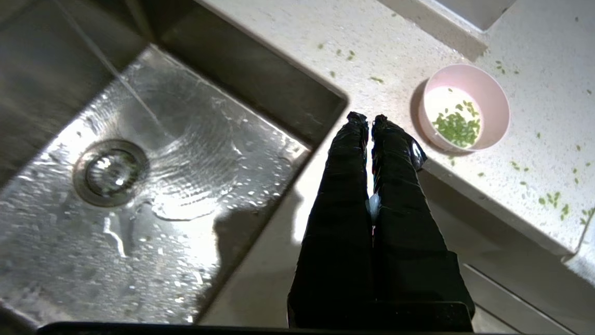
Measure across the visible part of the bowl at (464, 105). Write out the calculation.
True size ≈ 12.4 cm
Opposite edges: (464, 64), (464, 152)
Size in pixels = 152 − 64 = 88 px
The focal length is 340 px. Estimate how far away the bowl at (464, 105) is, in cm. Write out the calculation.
Depth = focal length × true size / size in pixels = 340 × 12.4 / 88 = 47.9 cm
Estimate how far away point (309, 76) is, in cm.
47.7
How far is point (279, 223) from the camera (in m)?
0.395
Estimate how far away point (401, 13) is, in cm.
51.7
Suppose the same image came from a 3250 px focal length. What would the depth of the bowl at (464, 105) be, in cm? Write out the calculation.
Depth = focal length × true size / size in pixels = 3250 × 12.4 / 88 = 458.0 cm
